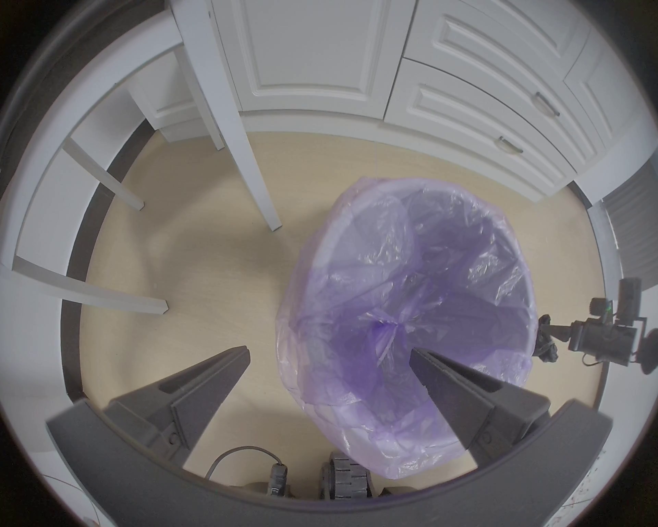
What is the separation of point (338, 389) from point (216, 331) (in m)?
0.332

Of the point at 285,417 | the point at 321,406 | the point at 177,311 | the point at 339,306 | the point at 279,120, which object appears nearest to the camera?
the point at 321,406

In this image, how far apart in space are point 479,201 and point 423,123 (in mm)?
408

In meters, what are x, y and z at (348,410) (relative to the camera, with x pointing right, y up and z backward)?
(0.012, -0.090, -0.090)

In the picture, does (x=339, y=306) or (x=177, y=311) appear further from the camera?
(x=177, y=311)

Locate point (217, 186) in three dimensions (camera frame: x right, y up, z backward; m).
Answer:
(-0.299, 0.209, -0.408)

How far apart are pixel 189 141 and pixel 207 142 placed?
4.25 inches

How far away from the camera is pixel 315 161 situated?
1.453 ft

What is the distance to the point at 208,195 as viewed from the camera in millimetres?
400

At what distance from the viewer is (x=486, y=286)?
6.26 inches

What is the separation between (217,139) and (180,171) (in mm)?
160

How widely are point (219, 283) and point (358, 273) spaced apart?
332 millimetres

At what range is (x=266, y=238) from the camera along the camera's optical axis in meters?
0.374

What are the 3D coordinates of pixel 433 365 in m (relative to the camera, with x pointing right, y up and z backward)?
(0.050, -0.048, -0.069)

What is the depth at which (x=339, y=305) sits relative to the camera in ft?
0.417

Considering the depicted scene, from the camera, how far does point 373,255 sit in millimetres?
145

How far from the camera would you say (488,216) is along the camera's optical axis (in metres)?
0.138

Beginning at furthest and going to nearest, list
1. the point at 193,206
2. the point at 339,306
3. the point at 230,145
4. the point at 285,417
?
the point at 193,206 > the point at 285,417 > the point at 230,145 > the point at 339,306

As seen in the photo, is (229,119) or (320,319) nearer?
(320,319)

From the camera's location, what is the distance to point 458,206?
0.146 metres

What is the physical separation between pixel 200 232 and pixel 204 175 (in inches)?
7.63

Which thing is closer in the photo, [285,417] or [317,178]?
[285,417]

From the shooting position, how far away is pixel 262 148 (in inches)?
17.85
